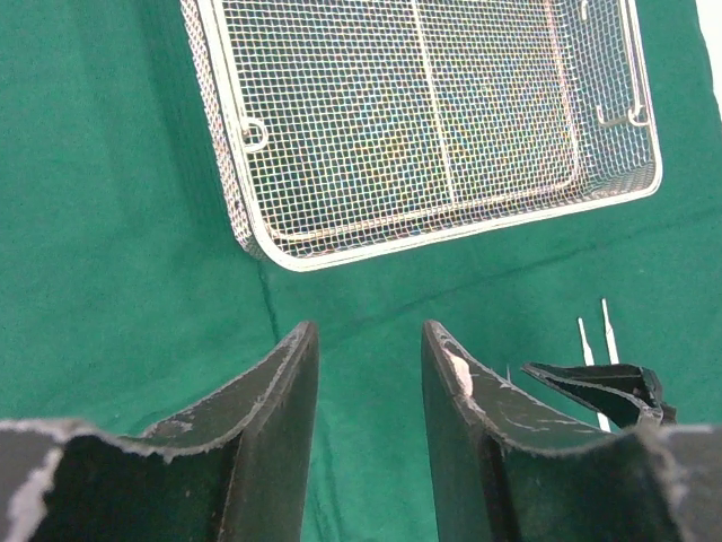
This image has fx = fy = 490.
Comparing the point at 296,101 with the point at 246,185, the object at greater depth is the point at 296,101.
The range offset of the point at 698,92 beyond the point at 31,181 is 29 centimetres.
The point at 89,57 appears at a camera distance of 27 centimetres.
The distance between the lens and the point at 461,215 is 38 centimetres.
